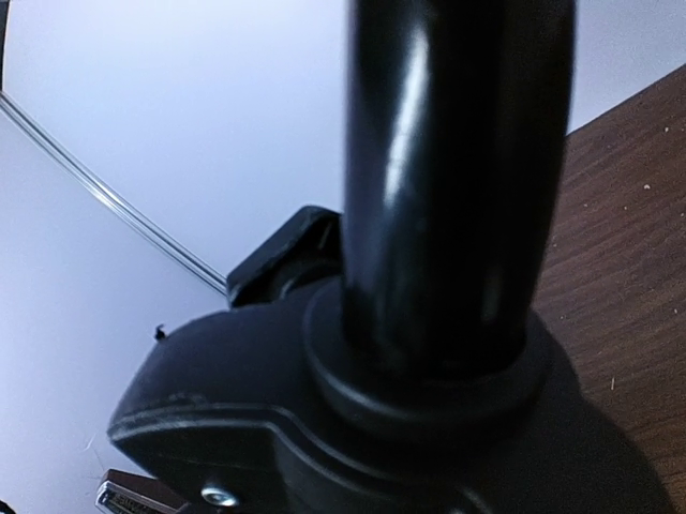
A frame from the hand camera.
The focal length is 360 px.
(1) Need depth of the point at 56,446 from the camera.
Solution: 45.8 cm
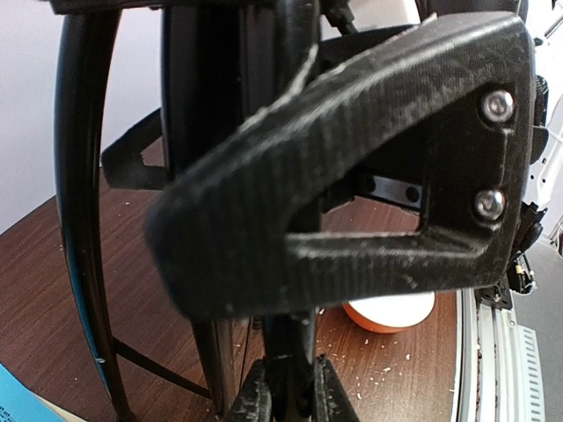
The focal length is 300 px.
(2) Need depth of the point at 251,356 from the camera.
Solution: 28.3 cm
